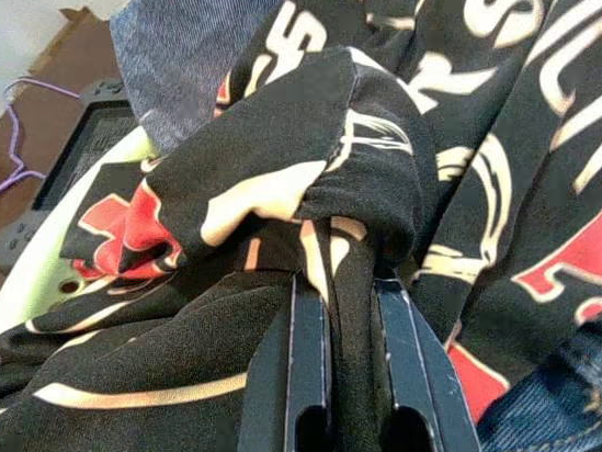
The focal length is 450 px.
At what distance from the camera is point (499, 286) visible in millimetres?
108

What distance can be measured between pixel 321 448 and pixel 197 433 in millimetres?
42

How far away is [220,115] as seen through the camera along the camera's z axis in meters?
0.121

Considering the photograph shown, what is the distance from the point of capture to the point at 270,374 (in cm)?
7.2

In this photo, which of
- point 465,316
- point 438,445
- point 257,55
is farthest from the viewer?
point 257,55

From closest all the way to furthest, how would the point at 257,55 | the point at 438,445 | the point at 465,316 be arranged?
the point at 438,445 → the point at 465,316 → the point at 257,55

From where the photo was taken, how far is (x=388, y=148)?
99 mm

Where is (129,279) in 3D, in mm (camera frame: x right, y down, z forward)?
(-56, 17, 146)

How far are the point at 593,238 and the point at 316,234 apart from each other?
68mm

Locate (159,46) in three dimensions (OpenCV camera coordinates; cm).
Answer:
(-5.5, -6.9, 17.2)

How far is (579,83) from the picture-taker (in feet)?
0.361

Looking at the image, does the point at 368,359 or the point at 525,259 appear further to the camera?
the point at 525,259

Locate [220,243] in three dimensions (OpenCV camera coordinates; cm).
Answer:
(-2.0, 0.4, 11.4)

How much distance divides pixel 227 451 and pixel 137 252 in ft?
0.242

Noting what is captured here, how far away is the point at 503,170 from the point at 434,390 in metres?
0.062

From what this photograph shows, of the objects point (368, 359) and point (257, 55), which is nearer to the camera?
point (368, 359)

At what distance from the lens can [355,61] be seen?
113mm

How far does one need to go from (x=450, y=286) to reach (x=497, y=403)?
3.1 centimetres

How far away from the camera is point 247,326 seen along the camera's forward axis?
0.102 meters

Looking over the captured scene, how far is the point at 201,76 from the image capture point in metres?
0.177

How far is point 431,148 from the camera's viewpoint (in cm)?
11.0

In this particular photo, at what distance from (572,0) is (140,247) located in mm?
142

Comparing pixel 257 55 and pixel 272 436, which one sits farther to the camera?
pixel 257 55
